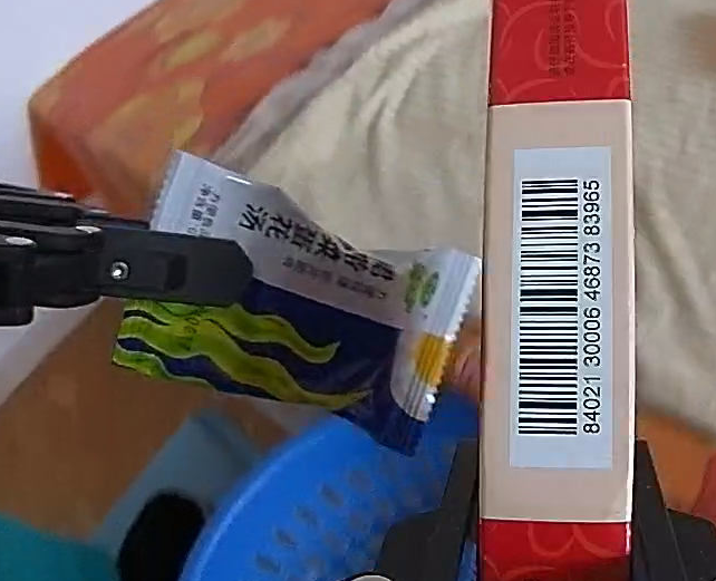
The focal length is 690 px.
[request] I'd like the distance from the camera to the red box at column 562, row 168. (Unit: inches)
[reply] 3.6 inches
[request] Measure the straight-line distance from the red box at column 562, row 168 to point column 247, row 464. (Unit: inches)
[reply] 24.5 inches
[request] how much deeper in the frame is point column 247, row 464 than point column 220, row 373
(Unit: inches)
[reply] 18.3 inches
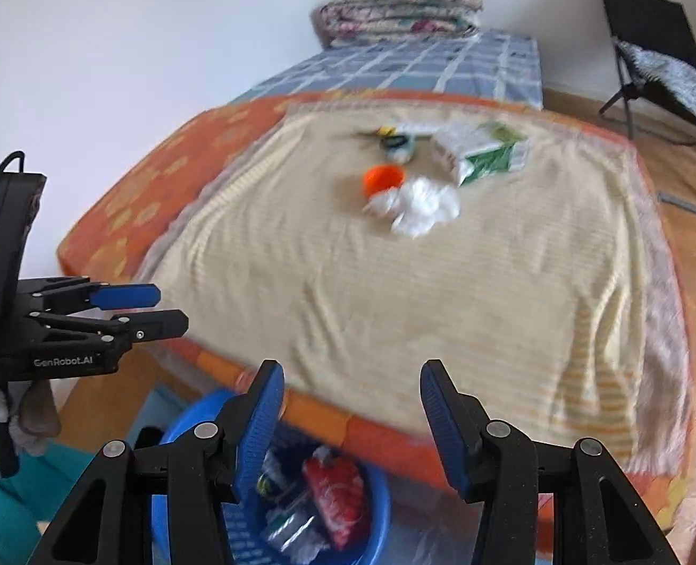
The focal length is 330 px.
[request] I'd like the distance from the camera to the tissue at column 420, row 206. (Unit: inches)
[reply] 11.6 inches
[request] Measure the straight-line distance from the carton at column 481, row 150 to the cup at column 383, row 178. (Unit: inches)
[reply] 4.6 inches
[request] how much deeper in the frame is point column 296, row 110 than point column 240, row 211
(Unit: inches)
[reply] 7.5 inches
